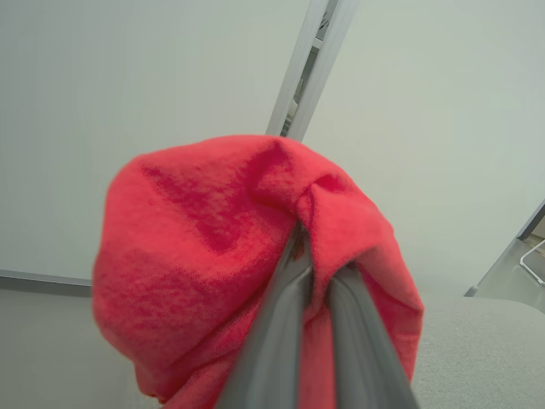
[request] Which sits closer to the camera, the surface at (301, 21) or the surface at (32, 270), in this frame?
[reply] the surface at (301, 21)
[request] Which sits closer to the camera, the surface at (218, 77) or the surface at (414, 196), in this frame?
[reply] the surface at (218, 77)
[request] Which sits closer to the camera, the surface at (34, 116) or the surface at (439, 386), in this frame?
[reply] the surface at (439, 386)
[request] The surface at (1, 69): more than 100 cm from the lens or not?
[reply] nope
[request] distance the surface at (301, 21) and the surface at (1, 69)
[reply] 52.7 cm
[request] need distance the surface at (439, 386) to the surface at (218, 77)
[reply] 63.7 cm
